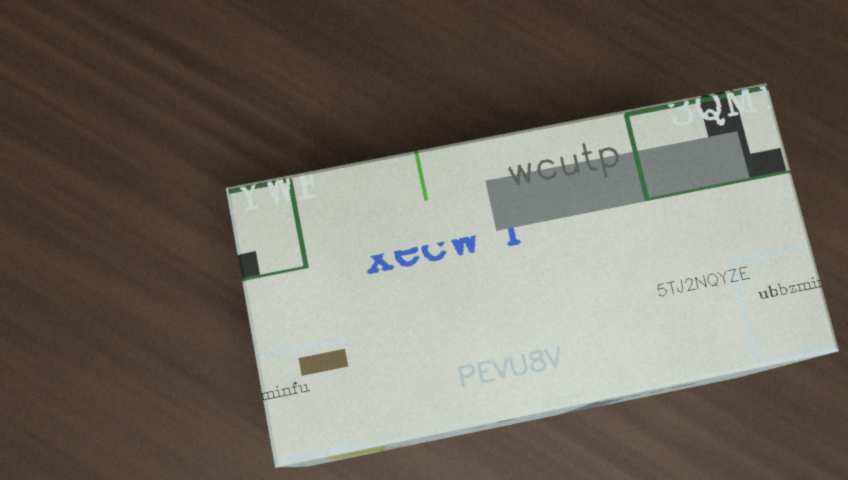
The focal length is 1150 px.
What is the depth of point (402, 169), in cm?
24.7
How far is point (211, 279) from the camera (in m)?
0.320
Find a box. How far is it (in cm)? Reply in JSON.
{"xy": [525, 276], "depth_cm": 24.3}
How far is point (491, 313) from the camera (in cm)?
24.1
